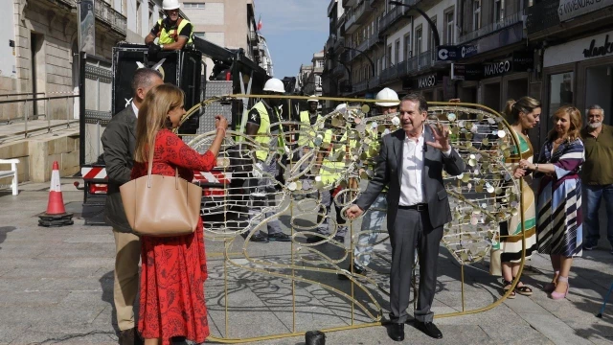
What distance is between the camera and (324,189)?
4410 millimetres

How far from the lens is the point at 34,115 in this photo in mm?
20266

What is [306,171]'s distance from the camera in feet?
14.2

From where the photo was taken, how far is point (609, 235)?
7176 millimetres

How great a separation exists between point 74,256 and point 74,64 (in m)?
21.4

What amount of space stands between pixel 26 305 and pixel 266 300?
78.5 inches

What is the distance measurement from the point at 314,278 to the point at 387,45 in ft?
133

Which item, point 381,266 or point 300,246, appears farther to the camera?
point 381,266

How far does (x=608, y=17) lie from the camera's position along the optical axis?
14969mm

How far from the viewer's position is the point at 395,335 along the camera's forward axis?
166 inches

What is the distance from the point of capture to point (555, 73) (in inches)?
734

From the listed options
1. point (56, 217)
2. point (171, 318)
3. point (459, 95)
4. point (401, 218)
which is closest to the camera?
point (171, 318)

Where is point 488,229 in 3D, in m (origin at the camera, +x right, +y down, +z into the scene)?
(1.53, 0.48, 5.00)

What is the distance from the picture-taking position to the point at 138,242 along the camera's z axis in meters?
4.01

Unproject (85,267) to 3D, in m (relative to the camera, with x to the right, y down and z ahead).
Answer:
(-2.30, 0.99, 6.20)

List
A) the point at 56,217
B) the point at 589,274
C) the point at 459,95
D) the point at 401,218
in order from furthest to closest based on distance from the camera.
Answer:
the point at 459,95
the point at 56,217
the point at 589,274
the point at 401,218

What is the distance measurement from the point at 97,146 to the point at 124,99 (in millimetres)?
976

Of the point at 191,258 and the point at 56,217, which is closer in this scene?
the point at 191,258

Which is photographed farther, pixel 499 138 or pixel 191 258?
pixel 499 138

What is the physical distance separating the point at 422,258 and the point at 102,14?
26329 millimetres

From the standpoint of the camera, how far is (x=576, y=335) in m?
4.36

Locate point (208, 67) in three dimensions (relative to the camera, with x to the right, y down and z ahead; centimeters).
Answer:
(-180, -192, 1089)

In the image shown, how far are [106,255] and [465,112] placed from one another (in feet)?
14.0
